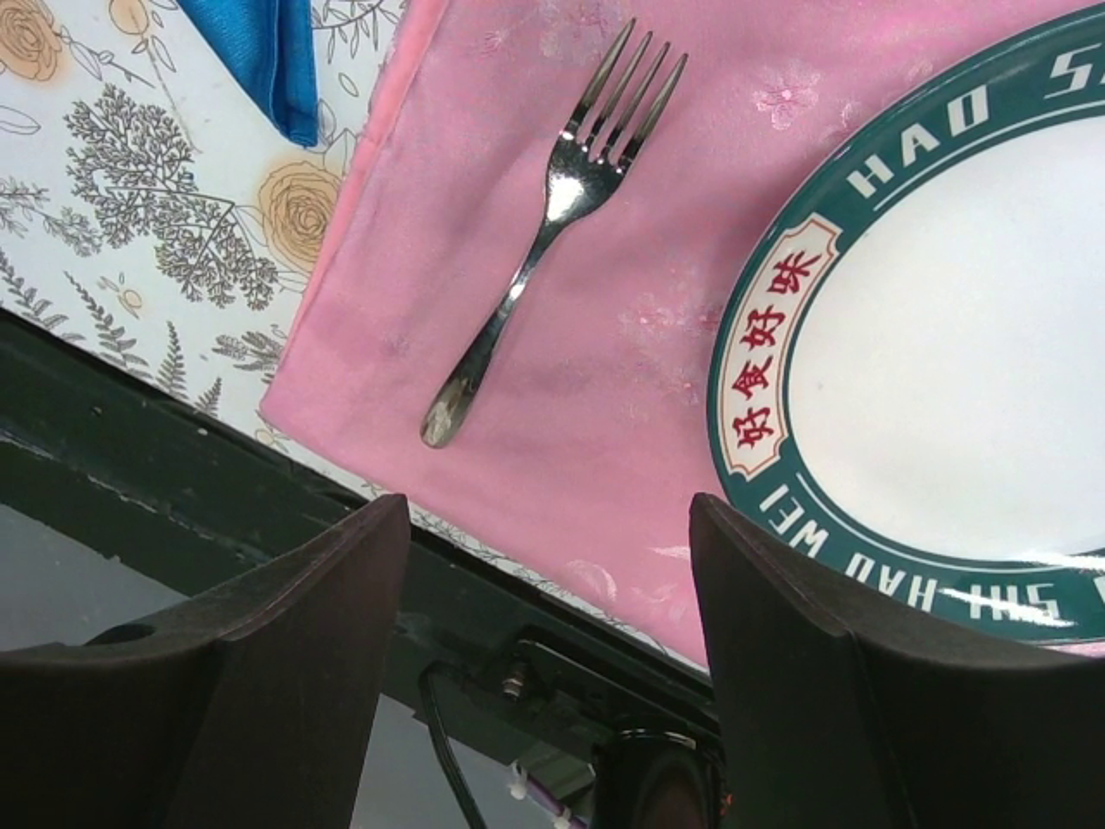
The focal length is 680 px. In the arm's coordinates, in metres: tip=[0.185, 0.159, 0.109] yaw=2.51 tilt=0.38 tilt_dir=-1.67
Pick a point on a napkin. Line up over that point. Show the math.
Napkin: pixel (574, 467)
Going straight down, the gripper lands at: (605, 336)
Offset right in the picture ≈ -0.010 m
Offset up in the picture ≈ -0.056 m
Picture right, in the arm's axes = (cos(yaw), sin(yaw)) = (cos(2.51), sin(2.51)) = (-0.807, 0.590)
Picture up, in the arm's axes = (-sin(yaw), cos(yaw)) = (-0.590, -0.807)
Move = offset right × picture right + offset up × picture up = -0.010 × (-0.807, 0.590) + (-0.056) × (-0.590, -0.807) = (0.041, 0.039) m
Goal = tip + move = (0.185, 0.159) + (0.041, 0.039) = (0.226, 0.198) m
Length of the move = √(0.041² + 0.039²) = 0.057 m
Lined up already (within 0.02 m)? 0.057 ≥ 0.02, so no
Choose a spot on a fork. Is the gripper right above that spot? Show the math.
Fork: pixel (580, 182)
Going straight down, the gripper lands at: (605, 336)
Offset right in the picture ≈ -0.009 m
Offset up in the picture ≈ 0.050 m
Picture right, in the arm's axes = (cos(yaw), sin(yaw)) = (cos(2.51), sin(2.51)) = (-0.807, 0.590)
Picture up, in the arm's axes = (-sin(yaw), cos(yaw)) = (-0.590, -0.807)
Move = offset right × picture right + offset up × picture up = -0.009 × (-0.807, 0.590) + 0.050 × (-0.590, -0.807) = (-0.022, -0.046) m
Goal = tip + move = (0.185, 0.159) + (-0.022, -0.046) = (0.163, 0.113) m
Length of the move = √((-0.022)² + (-0.046)²) = 0.051 m
Lined up (within 0.02 m)? 0.051 ≥ 0.02, so no
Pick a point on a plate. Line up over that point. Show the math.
Plate: pixel (907, 372)
Going straight down, the gripper lands at: (605, 336)
Offset right in the picture ≈ 0.095 m
Offset up in the picture ≈ -0.001 m
Picture right, in the arm's axes = (cos(yaw), sin(yaw)) = (cos(2.51), sin(2.51)) = (-0.807, 0.590)
Picture up, in the arm's axes = (-sin(yaw), cos(yaw)) = (-0.590, -0.807)
Move = offset right × picture right + offset up × picture up = 0.095 × (-0.807, 0.590) + (-0.001) × (-0.590, -0.807) = (-0.076, 0.057) m
Goal = tip + move = (0.185, 0.159) + (-0.076, 0.057) = (0.109, 0.216) m
Length of the move = √((-0.076)² + 0.057²) = 0.095 m
Lined up already (within 0.02 m)? 0.095 ≥ 0.02, so no
